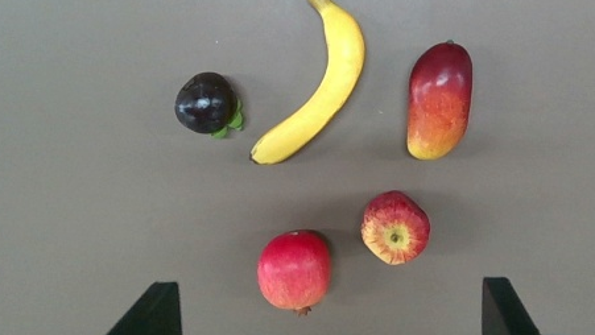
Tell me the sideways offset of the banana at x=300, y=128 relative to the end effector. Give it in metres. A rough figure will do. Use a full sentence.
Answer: The lateral offset of the banana at x=300, y=128 from the gripper fingertips is 0.06 metres left.
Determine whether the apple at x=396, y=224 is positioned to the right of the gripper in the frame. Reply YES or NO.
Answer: YES
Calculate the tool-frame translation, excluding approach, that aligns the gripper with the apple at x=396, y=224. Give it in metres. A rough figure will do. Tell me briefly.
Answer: The gripper should go 0.04 metres right and 0.09 metres down.
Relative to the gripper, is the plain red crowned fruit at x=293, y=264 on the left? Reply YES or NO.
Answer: YES
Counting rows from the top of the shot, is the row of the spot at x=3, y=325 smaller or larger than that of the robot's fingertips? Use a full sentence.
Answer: The row number is larger for the spot at x=3, y=325.
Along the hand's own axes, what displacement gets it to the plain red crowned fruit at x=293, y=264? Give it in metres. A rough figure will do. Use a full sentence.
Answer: The gripper should go 0.06 metres left, 0.14 metres down and 0.34 metres forward.
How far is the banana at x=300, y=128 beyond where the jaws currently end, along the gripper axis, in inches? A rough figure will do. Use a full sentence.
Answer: Only counting the approach direction, the banana at x=300, y=128 is forward of the fingertip plane by 14 inches.
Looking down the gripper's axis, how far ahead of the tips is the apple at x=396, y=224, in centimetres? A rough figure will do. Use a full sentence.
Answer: For the fingertips to be even with the apple at x=396, y=224, the arm must advance 34 centimetres.
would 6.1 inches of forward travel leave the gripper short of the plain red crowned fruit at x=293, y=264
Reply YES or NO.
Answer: YES
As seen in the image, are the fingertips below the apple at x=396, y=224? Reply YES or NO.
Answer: YES.
